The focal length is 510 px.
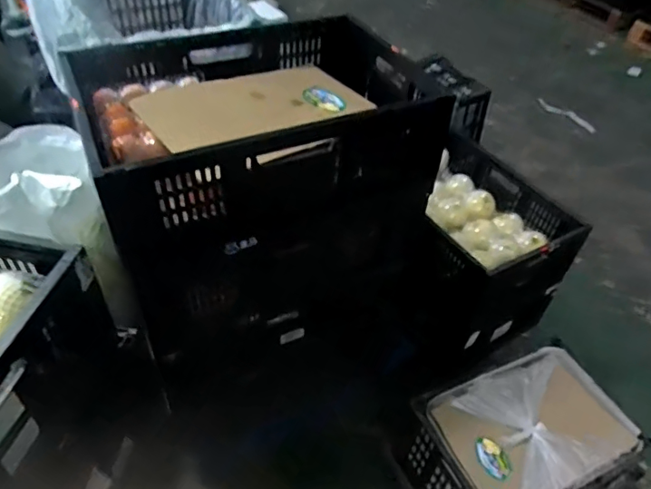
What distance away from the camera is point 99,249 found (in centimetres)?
127.3

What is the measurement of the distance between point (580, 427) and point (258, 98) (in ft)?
3.338

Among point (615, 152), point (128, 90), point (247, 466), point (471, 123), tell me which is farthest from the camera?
point (615, 152)

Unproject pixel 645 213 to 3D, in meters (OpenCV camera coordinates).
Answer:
(1.309, -0.126, 2.068)

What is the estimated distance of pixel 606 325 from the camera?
163.8cm

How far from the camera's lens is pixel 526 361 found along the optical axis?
1280 mm

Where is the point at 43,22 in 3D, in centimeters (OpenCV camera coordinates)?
(-64.6, -51.0, 118.7)

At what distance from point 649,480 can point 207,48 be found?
5.235 ft

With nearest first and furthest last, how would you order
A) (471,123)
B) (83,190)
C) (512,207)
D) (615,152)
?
(83,190) → (512,207) → (471,123) → (615,152)

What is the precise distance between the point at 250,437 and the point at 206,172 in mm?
710

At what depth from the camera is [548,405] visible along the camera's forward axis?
118.9 cm

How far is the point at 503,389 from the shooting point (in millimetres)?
1196

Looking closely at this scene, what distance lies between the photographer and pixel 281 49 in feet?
3.596

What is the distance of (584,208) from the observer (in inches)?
78.86

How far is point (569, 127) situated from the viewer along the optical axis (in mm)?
2569

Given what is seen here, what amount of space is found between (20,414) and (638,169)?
101.58 inches

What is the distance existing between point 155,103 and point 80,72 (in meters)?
0.168

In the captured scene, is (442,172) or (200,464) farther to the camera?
(442,172)

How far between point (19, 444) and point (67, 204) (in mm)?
583

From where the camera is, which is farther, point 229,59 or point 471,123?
point 471,123

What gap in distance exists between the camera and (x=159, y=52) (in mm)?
989

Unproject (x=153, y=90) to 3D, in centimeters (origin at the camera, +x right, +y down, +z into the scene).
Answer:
(-34.0, -30.5, 101.8)

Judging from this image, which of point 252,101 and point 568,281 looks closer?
point 252,101
